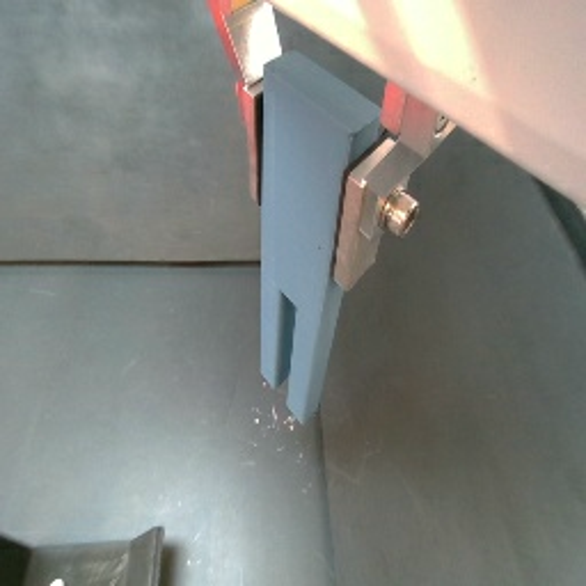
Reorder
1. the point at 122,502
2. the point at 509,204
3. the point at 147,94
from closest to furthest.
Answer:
the point at 509,204 < the point at 122,502 < the point at 147,94

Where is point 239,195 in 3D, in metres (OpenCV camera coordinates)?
(-0.049, -0.079, 0.376)

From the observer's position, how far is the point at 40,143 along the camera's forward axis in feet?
1.184

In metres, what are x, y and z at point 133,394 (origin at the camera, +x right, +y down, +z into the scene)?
(-0.137, 0.067, 0.322)

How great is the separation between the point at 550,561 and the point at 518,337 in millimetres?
92

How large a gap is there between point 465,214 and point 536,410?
12.0cm

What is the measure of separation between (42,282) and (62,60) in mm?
170

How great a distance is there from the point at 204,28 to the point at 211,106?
5.5cm

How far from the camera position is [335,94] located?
0.361 ft

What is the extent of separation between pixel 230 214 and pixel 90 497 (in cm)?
23.0

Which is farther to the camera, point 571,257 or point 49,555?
point 49,555

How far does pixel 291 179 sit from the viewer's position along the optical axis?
0.426 feet

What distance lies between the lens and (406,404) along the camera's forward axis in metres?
0.257

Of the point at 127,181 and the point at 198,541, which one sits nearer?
the point at 198,541

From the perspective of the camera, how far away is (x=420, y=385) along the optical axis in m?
0.254

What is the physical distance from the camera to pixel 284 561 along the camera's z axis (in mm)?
265

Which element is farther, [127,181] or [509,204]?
[127,181]

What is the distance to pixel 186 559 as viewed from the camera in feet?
0.865

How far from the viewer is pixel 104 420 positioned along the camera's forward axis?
0.310 metres

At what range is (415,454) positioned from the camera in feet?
0.789

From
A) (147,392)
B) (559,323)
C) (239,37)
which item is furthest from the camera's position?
(147,392)

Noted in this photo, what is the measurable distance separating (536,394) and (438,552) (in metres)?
0.090

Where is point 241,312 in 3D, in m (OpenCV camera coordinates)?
(-0.045, 0.013, 0.367)
